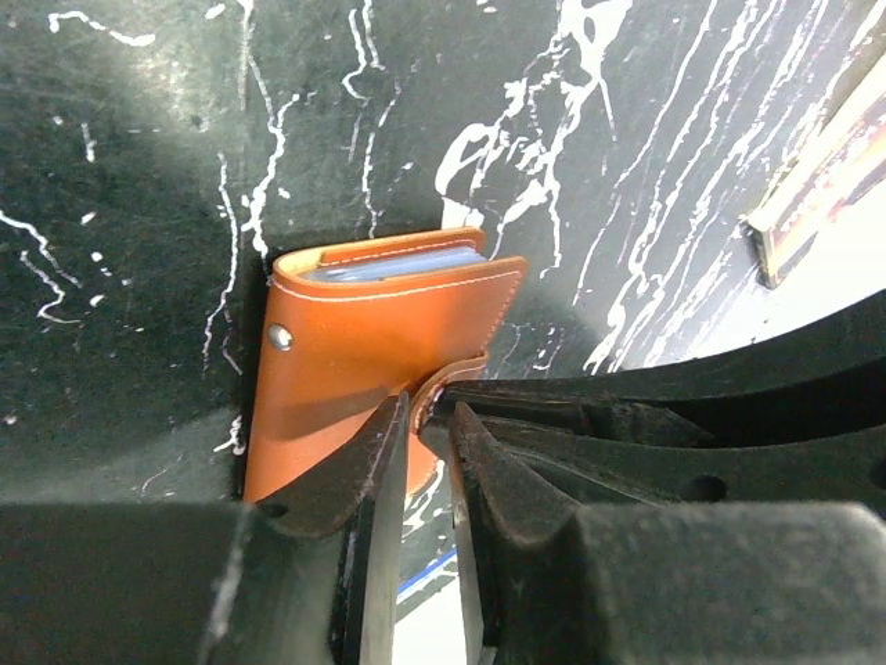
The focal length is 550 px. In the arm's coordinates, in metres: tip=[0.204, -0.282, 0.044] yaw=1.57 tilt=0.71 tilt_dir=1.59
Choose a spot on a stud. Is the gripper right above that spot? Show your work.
Stud: pixel (283, 337)
Spot straight below the gripper: (401, 380)
Offset right in the image ≈ -0.026 m
Offset up in the image ≈ 0.033 m
Image right, in the arm's axes = (cos(yaw), sin(yaw)) = (cos(1.57), sin(1.57)) = (0.001, 1.000)
Image up, in the arm's axes = (-sin(yaw), cos(yaw)) = (-1.000, 0.001)
Move = offset right × image right + offset up × image up = -0.026 × (0.001, 1.000) + 0.033 × (-1.000, 0.001) = (-0.033, -0.026) m
Goal = tip + move = (0.204, -0.282) + (-0.033, -0.026) = (0.171, -0.308) m
Distance to move = √((-0.033)² + (-0.026)²) = 0.042 m
Lined up (within 0.02 m)? 0.042 ≥ 0.02, so no
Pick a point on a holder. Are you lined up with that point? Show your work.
Holder: pixel (374, 333)
Spot straight below the gripper: (401, 380)
Offset right in the image ≈ -0.006 m
Offset up in the image ≈ 0.024 m
Image right, in the arm's axes = (cos(yaw), sin(yaw)) = (cos(1.57), sin(1.57)) = (0.001, 1.000)
Image up, in the arm's axes = (-sin(yaw), cos(yaw)) = (-1.000, 0.001)
Move = offset right × image right + offset up × image up = -0.006 × (0.001, 1.000) + 0.024 × (-1.000, 0.001) = (-0.024, -0.006) m
Goal = tip + move = (0.204, -0.282) + (-0.024, -0.006) = (0.180, -0.288) m
Distance to move = √((-0.024)² + (-0.006)²) = 0.025 m
Lined up (within 0.02 m)? 0.025 ≥ 0.02, so no
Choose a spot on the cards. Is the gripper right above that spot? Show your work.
Cards: pixel (402, 263)
Spot straight below the gripper: (401, 380)
Offset right in the image ≈ 0.010 m
Offset up in the image ≈ 0.031 m
Image right, in the arm's axes = (cos(yaw), sin(yaw)) = (cos(1.57), sin(1.57)) = (0.001, 1.000)
Image up, in the arm's axes = (-sin(yaw), cos(yaw)) = (-1.000, 0.001)
Move = offset right × image right + offset up × image up = 0.010 × (0.001, 1.000) + 0.031 × (-1.000, 0.001) = (-0.031, 0.010) m
Goal = tip + move = (0.204, -0.282) + (-0.031, 0.010) = (0.173, -0.272) m
Distance to move = √((-0.031)² + 0.010²) = 0.033 m
Lined up (within 0.02 m)? 0.033 ≥ 0.02, so no
